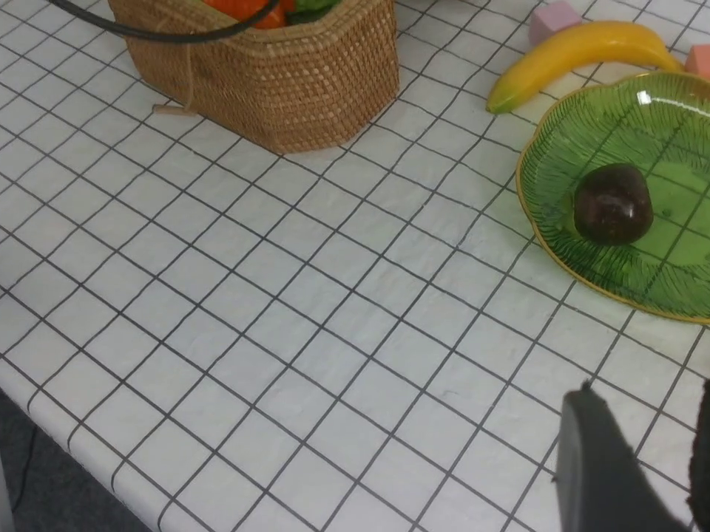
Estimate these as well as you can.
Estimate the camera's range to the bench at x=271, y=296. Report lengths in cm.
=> 54.6 centimeters.
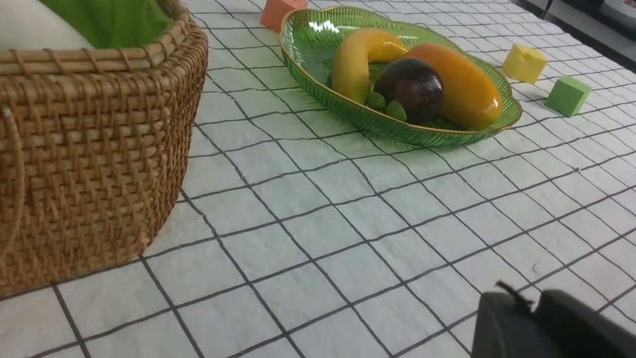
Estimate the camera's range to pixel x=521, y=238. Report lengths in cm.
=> 44.9 centimeters.
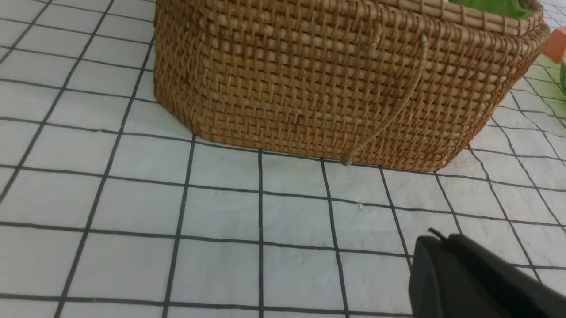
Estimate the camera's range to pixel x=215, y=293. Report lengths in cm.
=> 20.8 centimeters.
